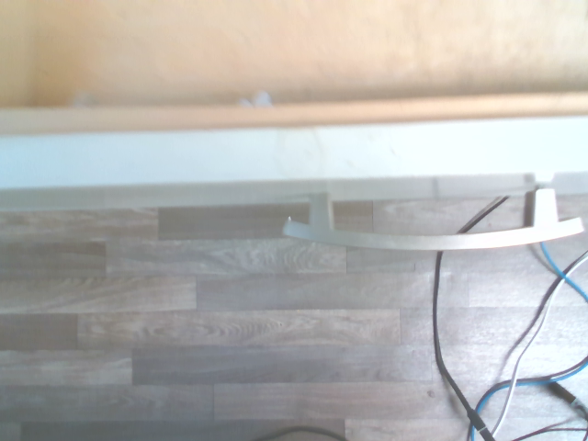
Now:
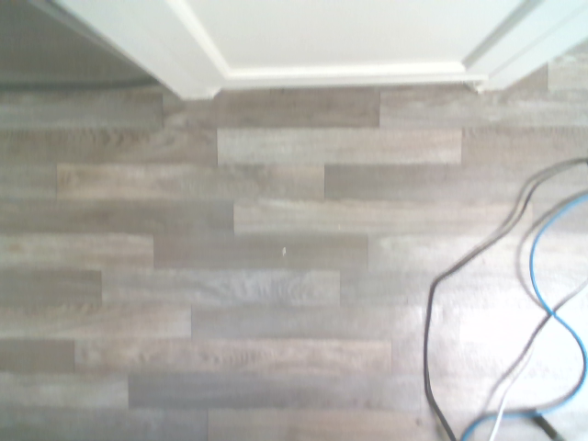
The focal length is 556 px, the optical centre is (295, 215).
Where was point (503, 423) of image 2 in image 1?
[517, 390]
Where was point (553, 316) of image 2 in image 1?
[564, 280]
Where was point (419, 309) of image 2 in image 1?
[427, 275]
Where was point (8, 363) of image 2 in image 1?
[9, 340]
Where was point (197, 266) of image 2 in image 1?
[202, 237]
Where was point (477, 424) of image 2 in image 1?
[491, 393]
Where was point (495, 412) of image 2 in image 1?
[509, 380]
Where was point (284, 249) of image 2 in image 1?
[289, 218]
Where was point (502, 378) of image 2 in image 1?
[514, 345]
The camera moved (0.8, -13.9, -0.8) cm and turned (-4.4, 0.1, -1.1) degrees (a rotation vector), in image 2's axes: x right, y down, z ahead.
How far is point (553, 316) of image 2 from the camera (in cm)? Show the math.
In image 1: (564, 280)
Lens distortion: small
Corrected for the turn = (564, 280) rotated by (4.4, -0.1, 1.1) degrees = (560, 242)
Shift in y = 242 - 316 = -74 px
Pixels from centre = 242 - 215 = 27 px
Depth = (focal length * move down - pixels from centre * move ahead) / shift = (556 * (-13.9) - 27 * (-0.8)) / (-74) = (-7728.4 - (-21.6)) / (-74) = -7706.8 / (-74) = 104.1 cm
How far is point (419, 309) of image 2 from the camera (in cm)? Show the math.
In image 1: (427, 275)
Lens distortion: small
Corrected for the turn = (427, 275) rotated by (4.4, -0.1, 1.1) degrees = (424, 235)
Shift in y = 235 - 309 = -74 px
Pixels from centre = 235 - 215 = 20 px
Depth = (focal length * move down - pixels from centre * move ahead) / shift = (556 * (-13.9) - 20 * (-0.8)) / (-74) = (-7728.4 - (-16)) / (-74) = -7712.4 / (-74) = 104.2 cm
